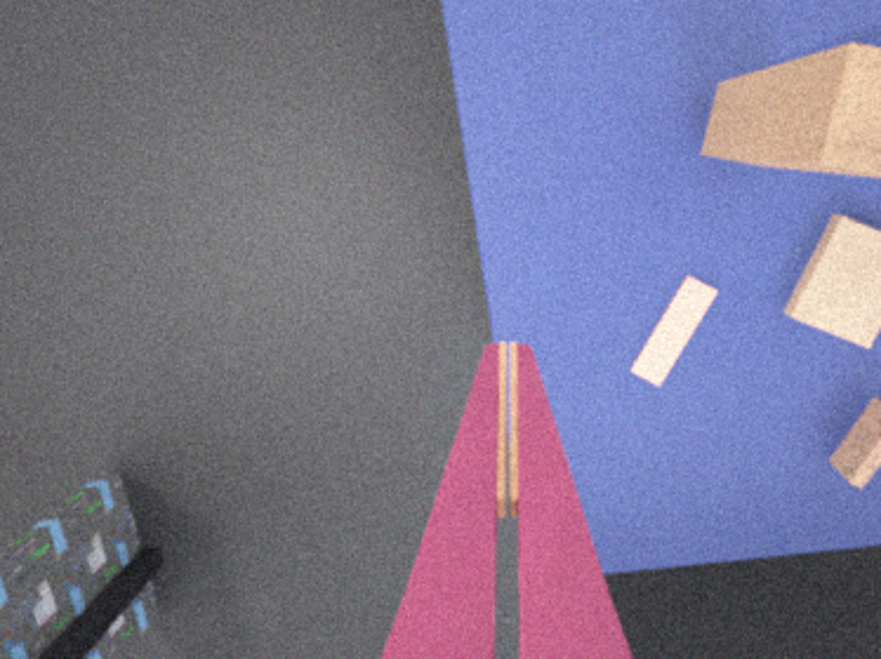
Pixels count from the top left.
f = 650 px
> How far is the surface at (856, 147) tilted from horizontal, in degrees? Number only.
0
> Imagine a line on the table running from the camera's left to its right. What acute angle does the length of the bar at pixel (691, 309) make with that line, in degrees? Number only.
64
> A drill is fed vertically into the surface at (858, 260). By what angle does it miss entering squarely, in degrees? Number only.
0
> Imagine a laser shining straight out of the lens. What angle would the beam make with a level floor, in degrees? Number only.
72
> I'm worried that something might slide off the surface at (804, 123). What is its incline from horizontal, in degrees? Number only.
90
